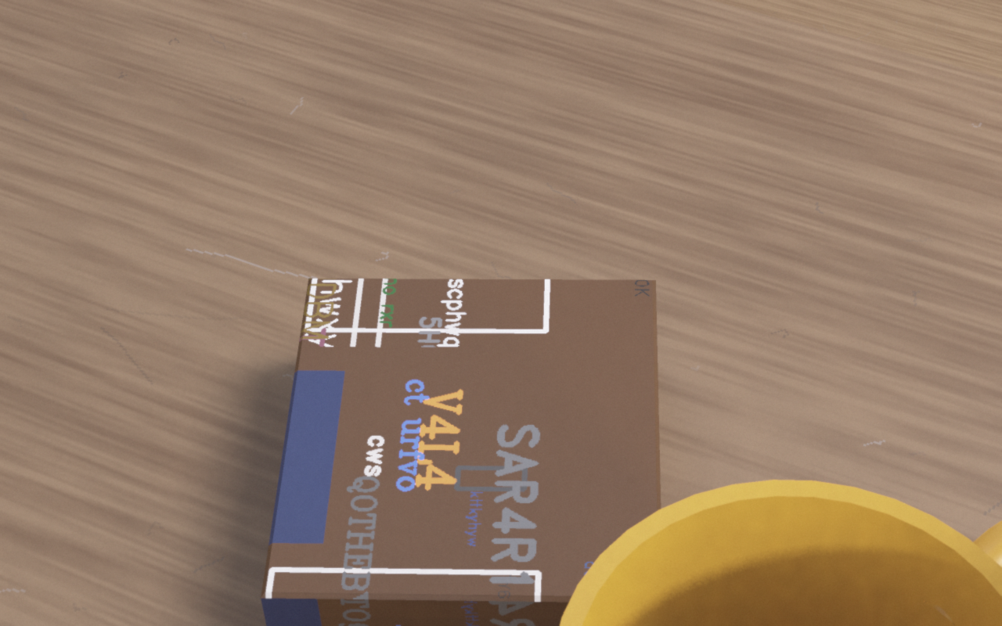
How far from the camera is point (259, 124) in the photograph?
19.13 inches

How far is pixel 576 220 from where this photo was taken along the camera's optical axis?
1.503ft

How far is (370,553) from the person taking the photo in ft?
1.186

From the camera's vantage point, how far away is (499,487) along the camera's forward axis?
0.371m

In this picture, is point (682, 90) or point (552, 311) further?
point (682, 90)

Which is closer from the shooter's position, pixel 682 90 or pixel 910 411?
pixel 910 411

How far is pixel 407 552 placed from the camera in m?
0.361

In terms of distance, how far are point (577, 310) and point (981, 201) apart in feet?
0.375

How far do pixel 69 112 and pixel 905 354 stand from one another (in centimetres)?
21.6

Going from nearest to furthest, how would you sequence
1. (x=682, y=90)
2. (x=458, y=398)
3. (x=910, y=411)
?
(x=458, y=398) → (x=910, y=411) → (x=682, y=90)

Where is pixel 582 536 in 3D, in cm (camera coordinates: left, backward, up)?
(-1.5, -36.3, -4.1)

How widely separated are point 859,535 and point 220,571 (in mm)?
154

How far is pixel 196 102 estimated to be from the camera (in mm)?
492

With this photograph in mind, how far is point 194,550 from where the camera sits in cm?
39.5

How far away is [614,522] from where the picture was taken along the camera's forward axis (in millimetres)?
365

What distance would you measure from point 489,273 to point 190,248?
71 millimetres

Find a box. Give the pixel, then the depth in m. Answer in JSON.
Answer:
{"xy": [461, 449], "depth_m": 0.378}

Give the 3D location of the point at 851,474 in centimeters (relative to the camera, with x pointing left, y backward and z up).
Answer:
(-7.2, -40.3, -3.3)
